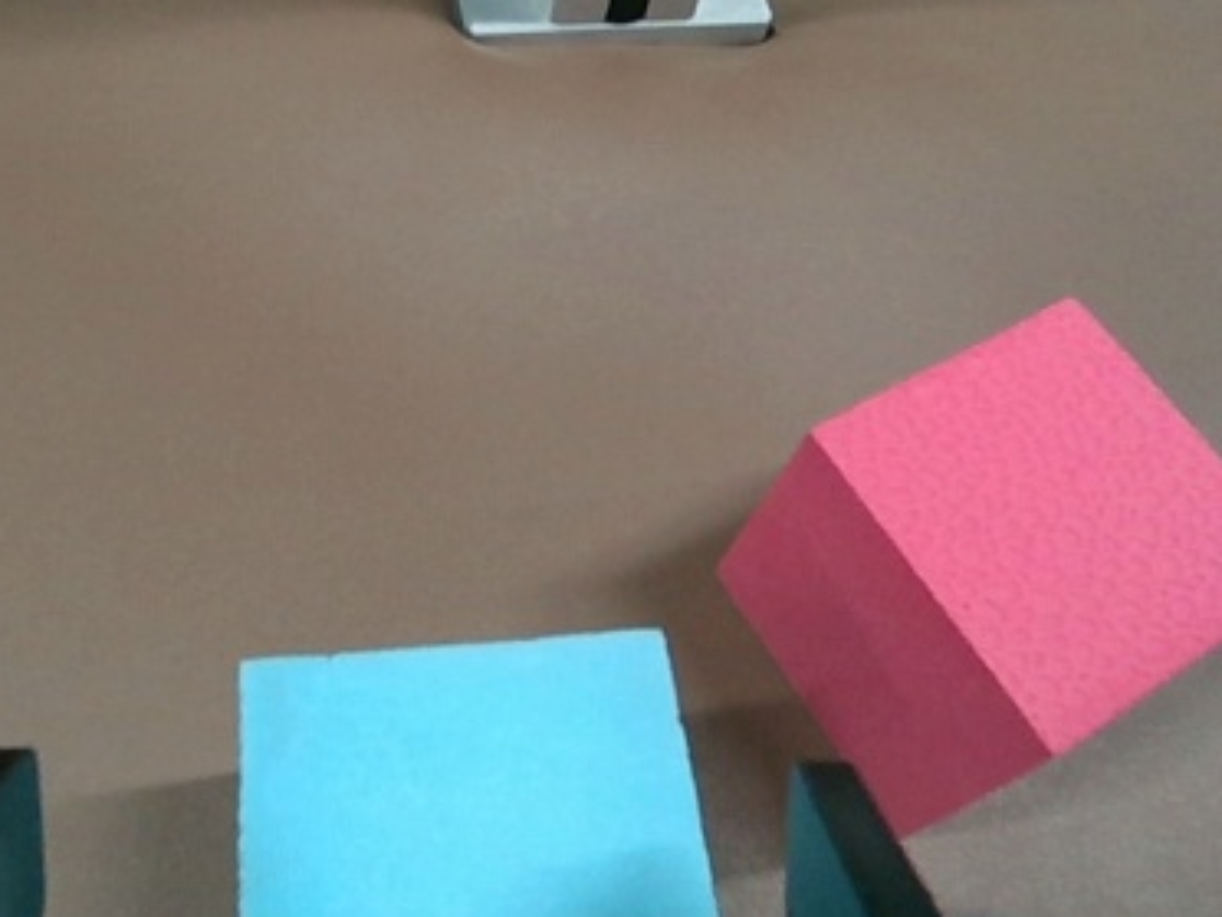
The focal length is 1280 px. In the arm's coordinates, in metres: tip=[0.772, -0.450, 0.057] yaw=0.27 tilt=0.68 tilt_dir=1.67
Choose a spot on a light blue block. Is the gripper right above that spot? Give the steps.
Light blue block: pixel (474, 872)
Spot straight below the gripper: (415, 826)
Error right in the picture ≈ 0.008 m
Error up in the picture ≈ -0.005 m
Picture right, in the arm's axes = (cos(yaw), sin(yaw)) = (cos(0.27), sin(0.27)) = (0.964, 0.267)
Picture up, in the arm's axes = (-sin(yaw), cos(yaw)) = (-0.267, 0.964)
Move = error right × picture right + error up × picture up = 0.008 × (0.964, 0.267) + (-0.005) × (-0.267, 0.964) = (0.009, -0.003) m
New position = tip + move = (0.772, -0.450) + (0.009, -0.003) = (0.781, -0.453) m
Distance to move = √(0.009² + (-0.003)²) = 0.009 m
Lined up (within 0.02 m)? 0.009 < 0.02, so yes
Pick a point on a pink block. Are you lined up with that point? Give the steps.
Pink block: pixel (1006, 543)
Spot straight below the gripper: (415, 826)
Error right in the picture ≈ 0.091 m
Error up in the picture ≈ 0.042 m
Picture right, in the arm's axes = (cos(yaw), sin(yaw)) = (cos(0.27), sin(0.27)) = (0.964, 0.267)
Picture up, in the arm's axes = (-sin(yaw), cos(yaw)) = (-0.267, 0.964)
Move = error right × picture right + error up × picture up = 0.091 × (0.964, 0.267) + 0.042 × (-0.267, 0.964) = (0.077, 0.065) m
New position = tip + move = (0.772, -0.450) + (0.077, 0.065) = (0.849, -0.385) m
Distance to move = √(0.077² + 0.065²) = 0.101 m
Lined up (within 0.02 m)? 0.101 ≥ 0.02, so no
